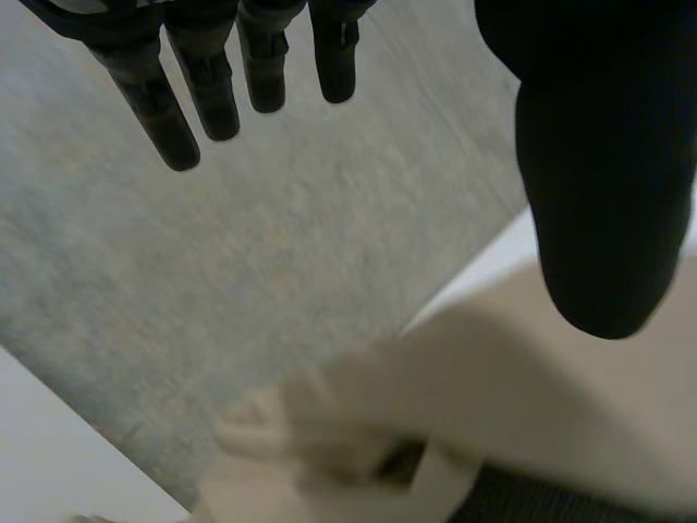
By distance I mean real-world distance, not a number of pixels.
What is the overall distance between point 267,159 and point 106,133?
0.174 m

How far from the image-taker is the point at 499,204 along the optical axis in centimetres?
59.1

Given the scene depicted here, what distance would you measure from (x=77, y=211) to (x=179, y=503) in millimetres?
355

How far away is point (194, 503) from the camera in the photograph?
50.7 cm

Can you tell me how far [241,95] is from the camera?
19.42 inches

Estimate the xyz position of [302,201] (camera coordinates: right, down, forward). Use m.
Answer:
(-0.058, -0.078, 0.521)

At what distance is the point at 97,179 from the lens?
462mm

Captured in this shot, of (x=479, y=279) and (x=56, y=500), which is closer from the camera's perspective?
(x=56, y=500)

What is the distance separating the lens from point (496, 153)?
58.5 cm

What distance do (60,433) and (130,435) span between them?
0.236 ft

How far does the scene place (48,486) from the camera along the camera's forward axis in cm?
39.3

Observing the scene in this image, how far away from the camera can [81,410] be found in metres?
0.470

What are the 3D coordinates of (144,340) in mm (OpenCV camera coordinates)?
(-234, 86, 484)

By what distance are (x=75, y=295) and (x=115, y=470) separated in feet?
0.628

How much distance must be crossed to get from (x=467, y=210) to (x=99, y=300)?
0.464 meters

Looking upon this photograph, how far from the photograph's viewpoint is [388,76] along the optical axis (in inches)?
21.24

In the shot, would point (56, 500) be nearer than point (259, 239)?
Yes

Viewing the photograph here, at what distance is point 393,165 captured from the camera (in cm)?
54.8

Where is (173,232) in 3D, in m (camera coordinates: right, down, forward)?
(-0.200, -0.037, 0.485)

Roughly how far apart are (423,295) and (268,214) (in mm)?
227
